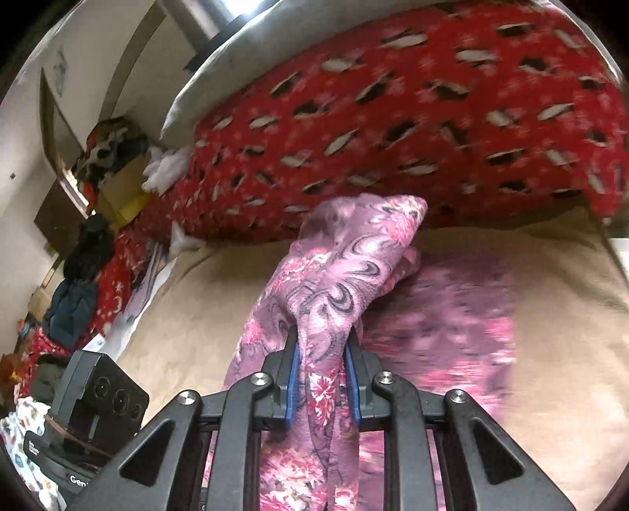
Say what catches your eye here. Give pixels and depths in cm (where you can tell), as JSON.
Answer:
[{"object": "white pillow", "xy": [220, 67]}, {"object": "bed", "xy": [570, 354]}, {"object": "red patterned blanket", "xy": [393, 118], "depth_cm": 23.1}, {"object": "garment", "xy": [444, 322], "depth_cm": 17.3}]

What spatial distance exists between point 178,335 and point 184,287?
15.0cm

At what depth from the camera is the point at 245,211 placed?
18.64 inches

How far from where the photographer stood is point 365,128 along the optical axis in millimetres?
256

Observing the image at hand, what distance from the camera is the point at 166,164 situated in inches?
21.48

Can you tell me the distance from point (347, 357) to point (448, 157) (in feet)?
0.861

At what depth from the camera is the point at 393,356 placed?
176mm

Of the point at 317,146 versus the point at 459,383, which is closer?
the point at 459,383

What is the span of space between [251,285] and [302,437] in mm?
324

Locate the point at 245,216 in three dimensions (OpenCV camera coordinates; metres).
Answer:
(-0.154, -0.108, 0.484)

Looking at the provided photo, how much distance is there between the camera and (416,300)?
20.1 cm

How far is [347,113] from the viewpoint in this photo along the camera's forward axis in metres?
0.248

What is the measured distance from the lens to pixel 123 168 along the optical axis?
2.190 feet

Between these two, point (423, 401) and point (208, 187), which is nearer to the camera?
point (423, 401)

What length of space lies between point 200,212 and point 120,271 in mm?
574

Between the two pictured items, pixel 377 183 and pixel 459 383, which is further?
pixel 377 183

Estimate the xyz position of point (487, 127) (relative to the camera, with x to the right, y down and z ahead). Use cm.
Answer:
(18.6, -15.4, 18.4)

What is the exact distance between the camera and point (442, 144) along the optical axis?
0.227 metres
